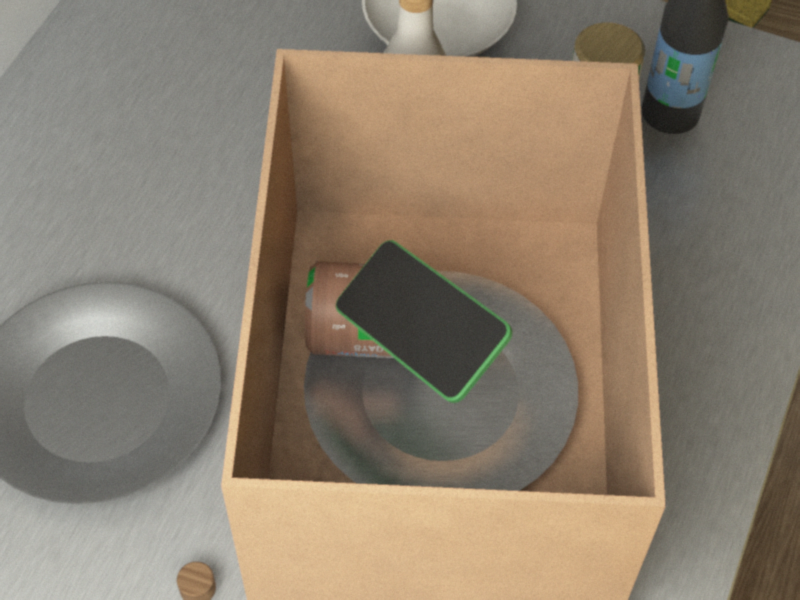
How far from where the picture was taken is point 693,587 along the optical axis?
113.8 centimetres

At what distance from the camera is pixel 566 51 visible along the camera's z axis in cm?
145.9

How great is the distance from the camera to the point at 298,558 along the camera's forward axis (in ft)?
3.422

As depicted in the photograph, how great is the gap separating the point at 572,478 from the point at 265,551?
292mm

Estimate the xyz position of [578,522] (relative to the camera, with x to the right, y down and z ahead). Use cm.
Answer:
(12.4, 15.4, 96.6)

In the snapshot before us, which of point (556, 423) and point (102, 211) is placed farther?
point (102, 211)

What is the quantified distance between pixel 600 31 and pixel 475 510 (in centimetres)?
54.8

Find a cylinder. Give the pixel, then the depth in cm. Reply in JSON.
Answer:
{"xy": [196, 581], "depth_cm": 111.3}

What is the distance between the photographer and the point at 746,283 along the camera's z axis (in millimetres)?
1302

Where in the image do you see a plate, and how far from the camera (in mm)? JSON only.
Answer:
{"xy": [102, 391], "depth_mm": 1228}

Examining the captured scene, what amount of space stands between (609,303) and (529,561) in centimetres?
28.2

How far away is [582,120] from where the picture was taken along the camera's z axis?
1.209 meters

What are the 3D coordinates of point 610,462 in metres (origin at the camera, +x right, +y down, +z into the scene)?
(0.176, 0.136, 1.166)

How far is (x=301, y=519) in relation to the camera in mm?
983

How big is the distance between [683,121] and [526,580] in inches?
21.30

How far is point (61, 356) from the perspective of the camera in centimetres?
124.7

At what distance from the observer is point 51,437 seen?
120.3 centimetres

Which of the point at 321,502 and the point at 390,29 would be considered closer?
the point at 321,502

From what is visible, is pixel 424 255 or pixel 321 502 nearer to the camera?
pixel 321 502
